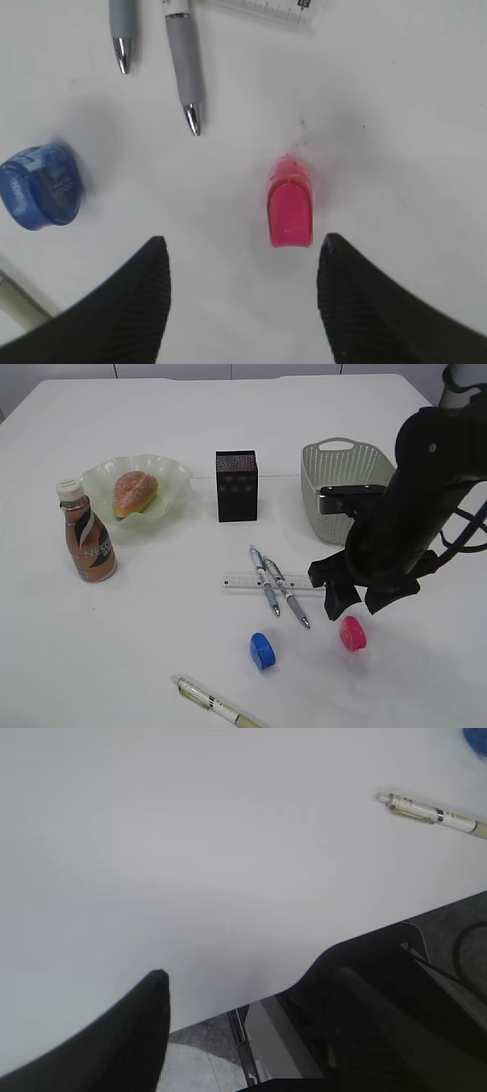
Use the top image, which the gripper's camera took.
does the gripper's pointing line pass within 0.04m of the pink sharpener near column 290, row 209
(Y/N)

Y

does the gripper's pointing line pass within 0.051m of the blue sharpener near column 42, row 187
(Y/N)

N

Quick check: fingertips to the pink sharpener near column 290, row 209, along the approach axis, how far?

0.03m more.

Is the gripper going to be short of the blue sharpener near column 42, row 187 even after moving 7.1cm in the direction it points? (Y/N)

N

